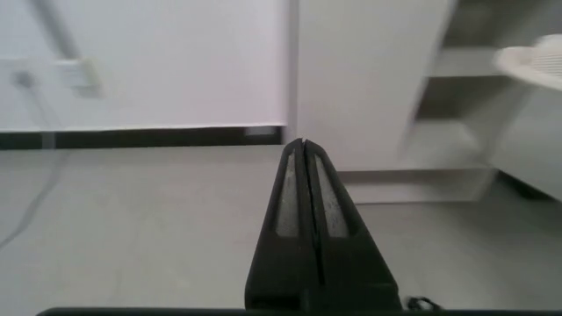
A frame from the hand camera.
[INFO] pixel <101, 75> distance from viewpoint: 834 mm
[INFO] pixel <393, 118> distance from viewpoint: 620 mm
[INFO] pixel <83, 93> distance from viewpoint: 868 mm
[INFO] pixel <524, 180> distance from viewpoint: 661 mm
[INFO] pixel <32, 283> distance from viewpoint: 674 mm
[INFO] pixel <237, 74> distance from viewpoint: 845 mm
